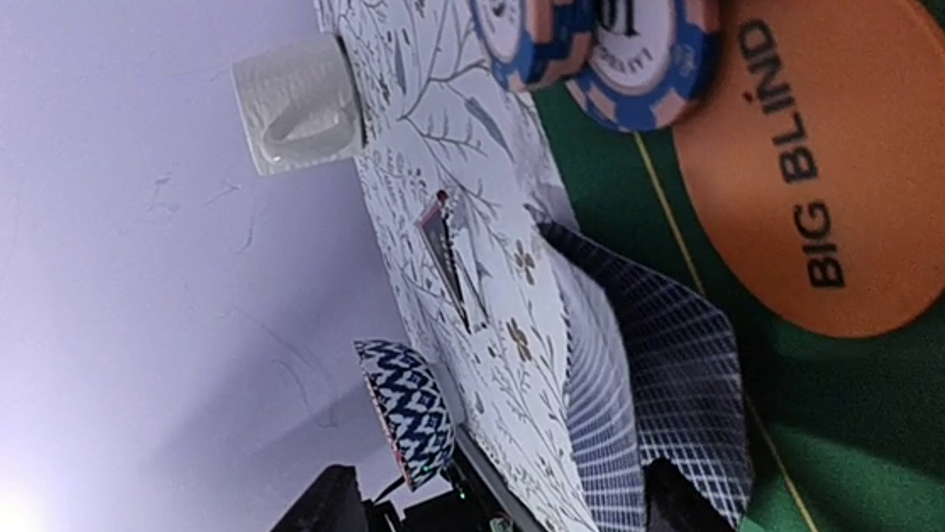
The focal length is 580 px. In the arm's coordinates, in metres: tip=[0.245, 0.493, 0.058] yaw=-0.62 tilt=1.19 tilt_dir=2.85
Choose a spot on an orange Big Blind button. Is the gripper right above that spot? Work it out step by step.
Orange Big Blind button: pixel (834, 148)
Where the gripper would land: (619, 434)
Offset right in the picture ≈ 0.004 m
Offset up in the picture ≈ 0.065 m
Picture right, in the arm's axes = (cos(yaw), sin(yaw)) = (cos(-0.62), sin(-0.62)) = (0.814, -0.581)
Picture up, in the arm's axes = (-sin(yaw), cos(yaw)) = (0.581, 0.814)
Move = offset right · picture right + offset up · picture up = 0.004 · (0.814, -0.581) + 0.065 · (0.581, 0.814) = (0.041, 0.051) m
Goal = tip + move = (0.245, 0.493) + (0.041, 0.051) = (0.286, 0.544) m
Length of the move = √(0.041² + 0.051²) = 0.065 m
Lined up (within 0.02 m)? 0.065 ≥ 0.02, so no
